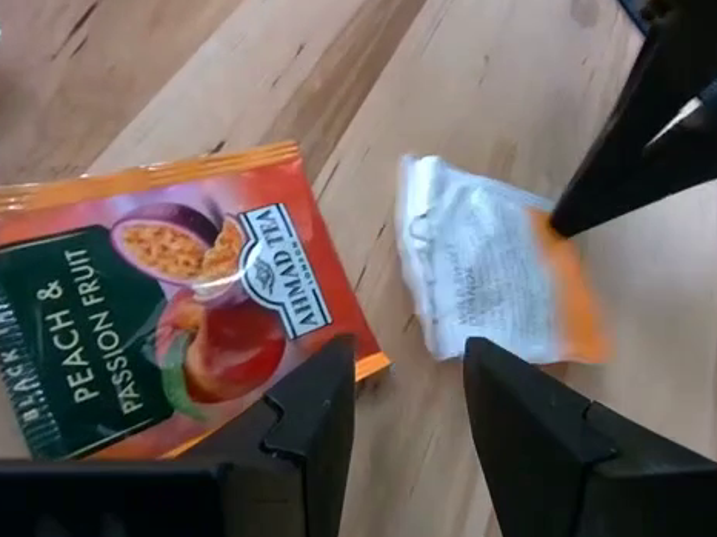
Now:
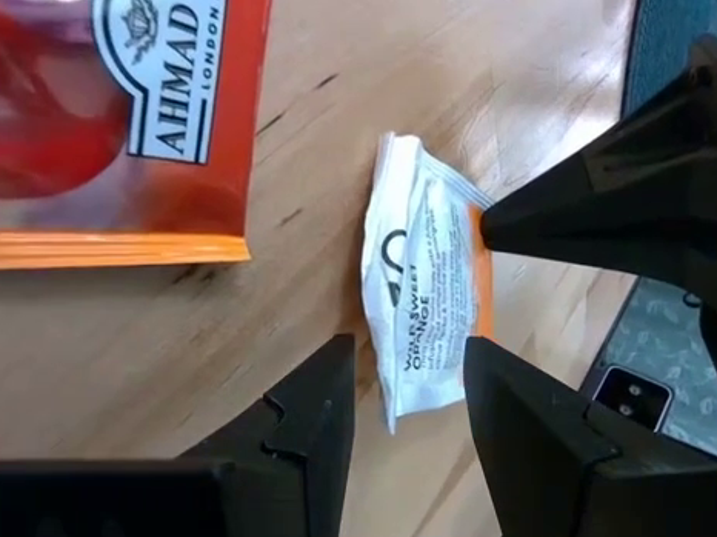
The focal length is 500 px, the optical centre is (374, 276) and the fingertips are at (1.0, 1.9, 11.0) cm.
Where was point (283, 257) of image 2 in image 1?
[416, 352]
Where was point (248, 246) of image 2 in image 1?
[386, 356]
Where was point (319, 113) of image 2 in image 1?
[388, 253]
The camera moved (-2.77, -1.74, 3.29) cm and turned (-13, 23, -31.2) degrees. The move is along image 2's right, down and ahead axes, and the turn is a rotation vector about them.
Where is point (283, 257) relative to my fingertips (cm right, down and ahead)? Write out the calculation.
In image 1: (416, 352)
Lens distortion: small
Without the rotation = (416, 352) rotated by (13, -23, 31.2) degrees = (202, 198)
Disparity in x = 202 - 283 = -81 px
Pixels from centre = 202 - 374 = -172 px
Depth = (focal length * move right - pixels from centre * move ahead) / disparity = (500 * (-2.77) - (-172) * 3.29) / (-81) = (-1385 - (-565.88)) / (-81) = -819.12 / (-81) = 10.1 cm
Right of the camera = (x - centre x) * depth / focal length = (283 - 374) * 10.1 / 500 = -1.8 cm
Down from the camera = (y - centre y) * depth / focal length = (257 - 276) * 10.1 / 500 = -0.4 cm
From the fingertips = (right, down, depth) - fingertips = (-1.8, -0.4, 10.1) - (1.0, 1.9, 11.0) = (-2.8, -2.3, -0.9) cm
If I closed now, would that point be between the fingertips? no
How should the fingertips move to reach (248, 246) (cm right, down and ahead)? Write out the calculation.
In image 1: (386, 356)
Lens distortion: small
Without the rotation = (386, 356) rotated by (13, -23, 31.2) degrees = (170, 185)
Disparity in x = 170 - 248 = -78 px
Pixels from centre = 170 - 374 = -204 px
Depth = (focal length * move right - pixels from centre * move ahead) / disparity = (500 * (-2.77) - (-204) * 3.29) / (-78) = (-1385 - (-671.16)) / (-78) = -713.84 / (-78) = 9.2 cm
Right of the camera = (x - centre x) * depth / focal length = (248 - 374) * 9.2 / 500 = -2.3 cm
Down from the camera = (y - centre y) * depth / focal length = (246 - 276) * 9.2 / 500 = -0.6 cm
From the fingertips = (right, down, depth) - fingertips = (-2.3, -0.6, 9.2) - (1.0, 1.9, 11.0) = (-3.3, -2.5, -1.8) cm
If I closed now, would that point be between the fingertips? no
